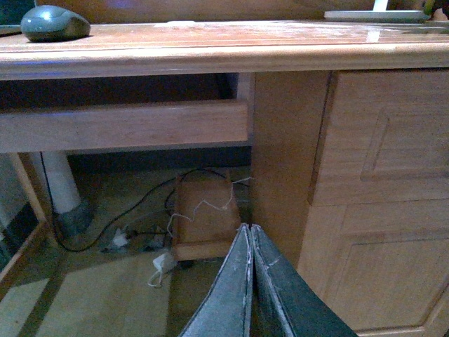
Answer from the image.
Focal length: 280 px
The lateral offset of the mouse located at x=54, y=22 from the gripper fingertips is 22 centimeters to the left.
For the fingertips to be even with the mouse located at x=54, y=22, the arm must advance 32 centimeters.
According to the wrist camera, the mouse located at x=54, y=22 sits relative to the claw's center line at 6 centimeters up.
